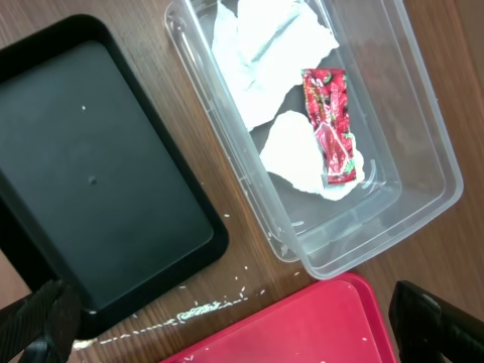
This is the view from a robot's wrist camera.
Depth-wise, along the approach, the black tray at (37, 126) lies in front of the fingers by twenty-five centimetres.
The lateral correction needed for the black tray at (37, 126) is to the left.
